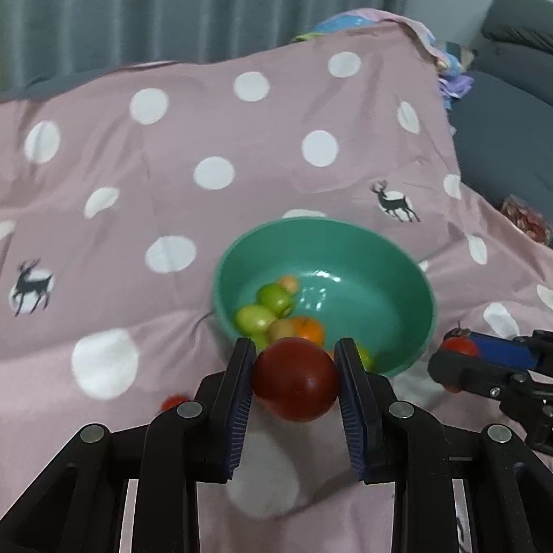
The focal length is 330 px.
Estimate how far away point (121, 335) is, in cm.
27.6
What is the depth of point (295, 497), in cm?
18.8
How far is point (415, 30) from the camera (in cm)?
54.0
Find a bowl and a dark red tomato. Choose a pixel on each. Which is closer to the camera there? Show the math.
Bowl: at (366, 291), depth ≈ 38.6 cm
Dark red tomato: at (294, 376), depth ≈ 10.1 cm
Depths: 10.1 < 38.6
Closer to the camera: dark red tomato
